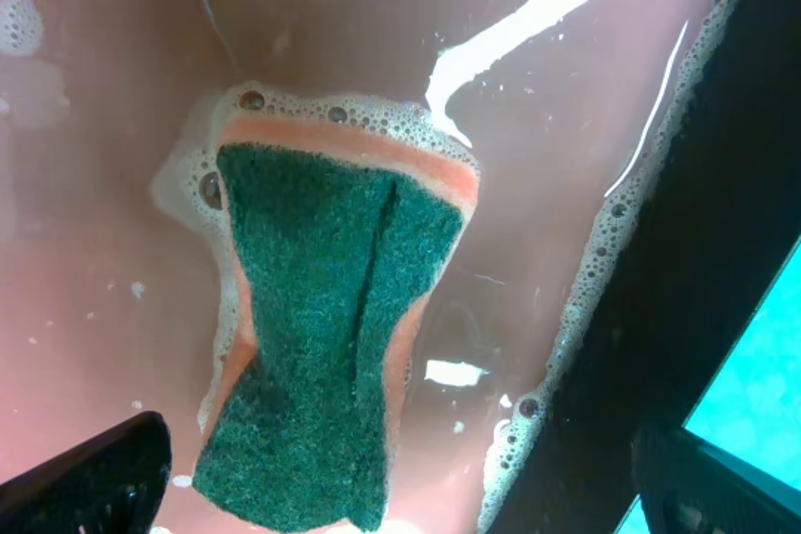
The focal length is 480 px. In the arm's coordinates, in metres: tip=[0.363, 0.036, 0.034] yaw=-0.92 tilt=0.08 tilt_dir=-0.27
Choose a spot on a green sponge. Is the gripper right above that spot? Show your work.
Green sponge: pixel (328, 327)
Going straight down, the gripper lands at: (396, 405)
Gap right in the picture ≈ -0.013 m
Gap up in the picture ≈ 0.020 m
Picture right, in the arm's axes = (cos(yaw), sin(yaw)) = (cos(-0.92), sin(-0.92)) = (0.606, -0.796)
Picture up, in the arm's axes = (-sin(yaw), cos(yaw)) = (0.796, 0.606)
Move = gap right · picture right + gap up · picture up = -0.013 · (0.606, -0.796) + 0.020 · (0.796, 0.606) = (0.008, 0.022) m
New position = tip + move = (0.363, 0.036) + (0.008, 0.022) = (0.371, 0.058) m
Length of the move = √(0.008² + 0.022²) = 0.023 m
Lined up (within 0.02 m)? 0.023 ≥ 0.02, so no
